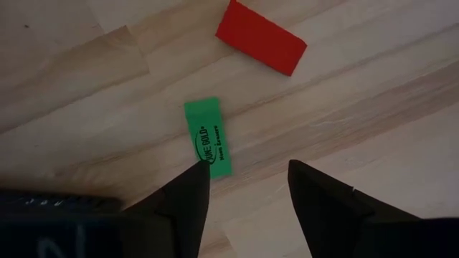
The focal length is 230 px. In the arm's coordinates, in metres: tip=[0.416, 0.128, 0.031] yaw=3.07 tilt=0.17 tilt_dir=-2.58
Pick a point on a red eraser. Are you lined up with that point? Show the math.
Red eraser: at (251, 33)
Where the gripper would land: (238, 145)
Offset right in the picture ≈ 0.005 m
Offset up in the picture ≈ 0.066 m
Picture right, in the arm's axes = (cos(yaw), sin(yaw)) = (cos(3.07), sin(3.07)) = (-0.997, 0.072)
Picture up, in the arm's axes = (-sin(yaw), cos(yaw)) = (-0.072, -0.997)
Move = offset right * picture right + offset up * picture up = 0.005 * (-0.997, 0.072) + 0.066 * (-0.072, -0.997) = (-0.010, -0.065) m
Goal = tip + move = (0.416, 0.128) + (-0.010, -0.065) = (0.406, 0.063) m
Distance to move = sqrt((-0.010)^2 + (-0.065)^2) = 0.066 m
Lined up (within 0.02 m)? 0.066 >= 0.02, so no
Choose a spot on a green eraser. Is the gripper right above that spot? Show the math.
Green eraser: at (203, 113)
Where the gripper would land: (238, 145)
Offset right in the picture ≈ -0.022 m
Offset up in the picture ≈ 0.023 m
Picture right, in the arm's axes = (cos(yaw), sin(yaw)) = (cos(3.07), sin(3.07)) = (-0.997, 0.072)
Picture up, in the arm's axes = (-sin(yaw), cos(yaw)) = (-0.072, -0.997)
Move = offset right * picture right + offset up * picture up = -0.022 * (-0.997, 0.072) + 0.023 * (-0.072, -0.997) = (0.020, -0.025) m
Goal = tip + move = (0.416, 0.128) + (0.020, -0.025) = (0.436, 0.103) m
Distance to move = sqrt(0.020^2 + (-0.025)^2) = 0.032 m
Lined up (within 0.02 m)? 0.032 >= 0.02, so no
